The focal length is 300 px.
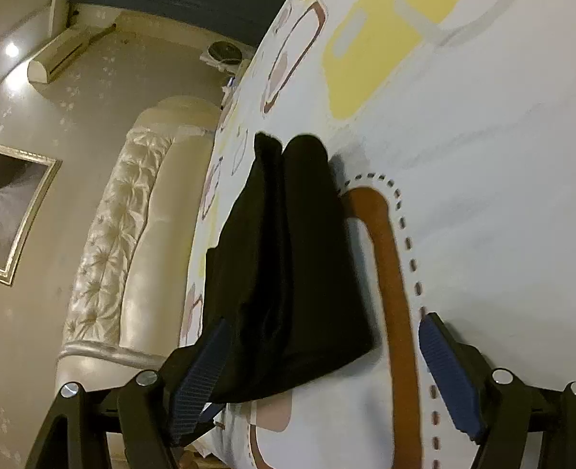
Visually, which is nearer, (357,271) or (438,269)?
(438,269)

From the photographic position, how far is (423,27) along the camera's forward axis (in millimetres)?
156

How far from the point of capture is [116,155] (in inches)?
66.59

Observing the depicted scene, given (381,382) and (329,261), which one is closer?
(381,382)

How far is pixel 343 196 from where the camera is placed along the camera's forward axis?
208 mm

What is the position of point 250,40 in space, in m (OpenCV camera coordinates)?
(-0.435, -1.937, 2.484)

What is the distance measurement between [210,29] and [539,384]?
324.7 centimetres

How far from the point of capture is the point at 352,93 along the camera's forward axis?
0.233 meters

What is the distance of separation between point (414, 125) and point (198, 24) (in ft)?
10.242

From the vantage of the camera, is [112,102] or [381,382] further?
[112,102]

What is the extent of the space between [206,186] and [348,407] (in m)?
1.262

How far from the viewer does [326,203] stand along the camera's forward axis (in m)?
0.189

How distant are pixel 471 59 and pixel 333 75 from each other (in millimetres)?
194

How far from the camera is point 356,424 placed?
13.7 cm

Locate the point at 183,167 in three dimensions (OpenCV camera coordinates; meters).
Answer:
(-0.561, -0.350, 1.469)

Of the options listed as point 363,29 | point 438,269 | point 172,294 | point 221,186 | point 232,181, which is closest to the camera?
point 438,269

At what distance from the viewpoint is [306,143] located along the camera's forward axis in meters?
0.217

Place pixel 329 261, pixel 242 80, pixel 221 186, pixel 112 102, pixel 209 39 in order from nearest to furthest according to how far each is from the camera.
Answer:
pixel 329 261 → pixel 221 186 → pixel 242 80 → pixel 112 102 → pixel 209 39

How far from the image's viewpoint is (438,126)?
133mm

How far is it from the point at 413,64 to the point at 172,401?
218 millimetres

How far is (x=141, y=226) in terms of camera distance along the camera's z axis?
1275 millimetres

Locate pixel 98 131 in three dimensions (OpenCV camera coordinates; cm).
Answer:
(-138.9, -73.4, 171.5)

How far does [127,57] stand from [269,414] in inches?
123.05
